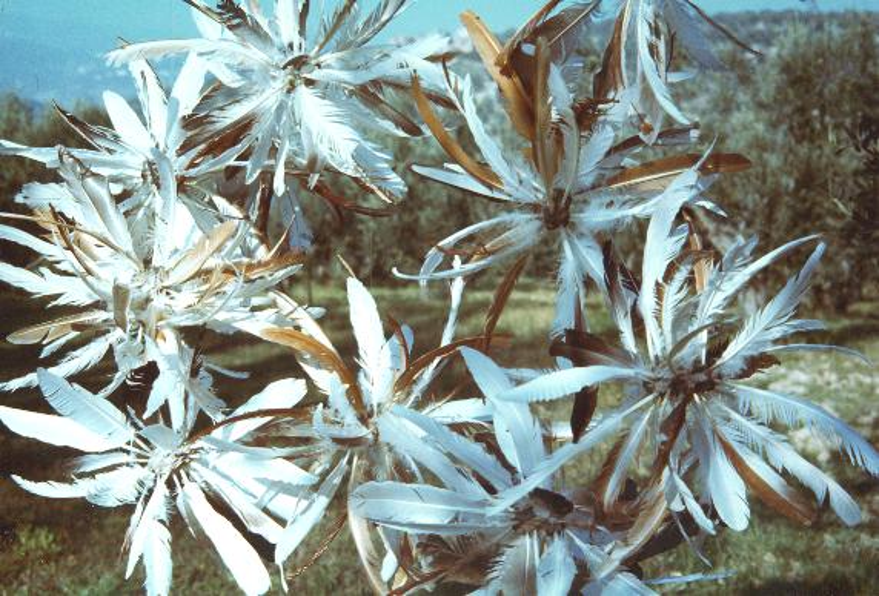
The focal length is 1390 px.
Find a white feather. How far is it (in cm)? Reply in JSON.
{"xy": [309, 513], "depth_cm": 137.3}
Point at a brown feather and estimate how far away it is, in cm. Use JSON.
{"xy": [676, 168], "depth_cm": 136.1}
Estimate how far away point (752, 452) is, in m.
1.310
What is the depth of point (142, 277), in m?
1.489
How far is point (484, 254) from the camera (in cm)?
138.2
